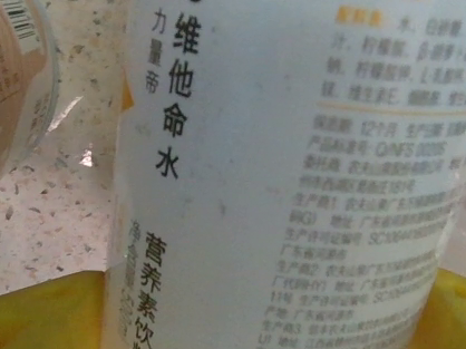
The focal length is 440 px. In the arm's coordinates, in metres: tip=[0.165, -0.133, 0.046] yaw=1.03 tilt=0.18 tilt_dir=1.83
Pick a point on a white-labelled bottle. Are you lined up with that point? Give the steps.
White-labelled bottle: pixel (328, 148)
Going straight down, the gripper lands at: (255, 294)
Error right in the image ≈ 0.007 m
Error up in the image ≈ 0.044 m
Image right, in the arm's axes = (cos(yaw), sin(yaw)) = (cos(1.03), sin(1.03)) = (0.515, 0.857)
Image up, in the arm's axes = (-sin(yaw), cos(yaw)) = (-0.857, 0.515)
Move = error right · image right + error up · image up = 0.007 · (0.515, 0.857) + 0.044 · (-0.857, 0.515) = (-0.034, 0.029) m
New position = tip + move = (0.165, -0.133) + (-0.034, 0.029) = (0.131, -0.104) m
Distance to move = √((-0.034)² + 0.029²) = 0.045 m
Lined up (within 0.02 m)? 0.045 ≥ 0.02, so no
